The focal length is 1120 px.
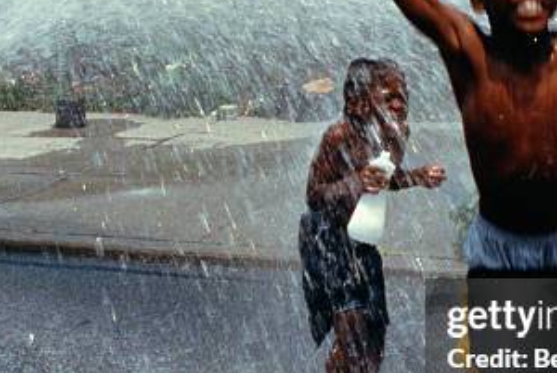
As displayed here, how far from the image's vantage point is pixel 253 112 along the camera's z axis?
1181cm

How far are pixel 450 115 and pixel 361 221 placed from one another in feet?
21.8

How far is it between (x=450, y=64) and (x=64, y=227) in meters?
4.82

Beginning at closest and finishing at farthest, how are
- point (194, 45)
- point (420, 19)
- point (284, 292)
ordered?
point (420, 19), point (284, 292), point (194, 45)

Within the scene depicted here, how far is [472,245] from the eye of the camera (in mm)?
2886

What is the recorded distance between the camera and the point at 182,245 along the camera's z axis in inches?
262

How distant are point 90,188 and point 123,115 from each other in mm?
3819

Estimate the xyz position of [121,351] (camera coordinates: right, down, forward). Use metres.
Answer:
(-0.71, 0.74, 5.08)

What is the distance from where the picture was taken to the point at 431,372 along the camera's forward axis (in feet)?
15.6

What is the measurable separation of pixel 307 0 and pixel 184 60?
2394mm

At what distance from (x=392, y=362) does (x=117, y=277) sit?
81.0 inches

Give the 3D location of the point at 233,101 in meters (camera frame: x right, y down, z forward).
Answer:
(-0.48, -0.91, 12.02)

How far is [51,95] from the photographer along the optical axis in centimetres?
1301

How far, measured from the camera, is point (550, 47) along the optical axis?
2717 millimetres

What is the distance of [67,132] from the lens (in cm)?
1105

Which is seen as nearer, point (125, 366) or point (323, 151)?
point (323, 151)

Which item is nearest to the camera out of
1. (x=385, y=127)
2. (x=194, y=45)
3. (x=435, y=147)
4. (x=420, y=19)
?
(x=420, y=19)

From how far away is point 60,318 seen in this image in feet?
18.3

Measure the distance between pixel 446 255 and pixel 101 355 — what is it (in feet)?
7.04

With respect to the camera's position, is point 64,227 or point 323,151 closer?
point 323,151

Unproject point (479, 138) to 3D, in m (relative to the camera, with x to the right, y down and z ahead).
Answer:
(0.49, -0.12, 2.73)

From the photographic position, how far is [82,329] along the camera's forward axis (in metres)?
5.41
